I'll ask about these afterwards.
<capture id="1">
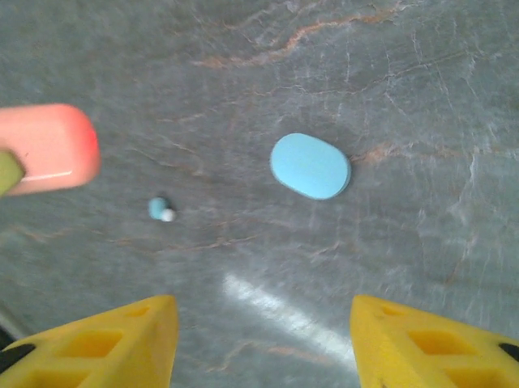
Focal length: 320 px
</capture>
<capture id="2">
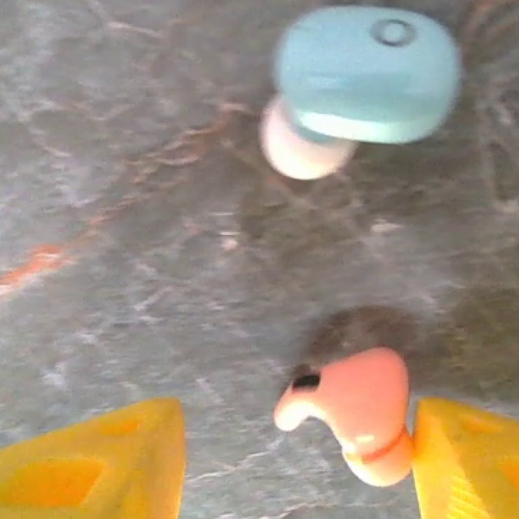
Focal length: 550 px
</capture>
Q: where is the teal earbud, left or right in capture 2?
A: right
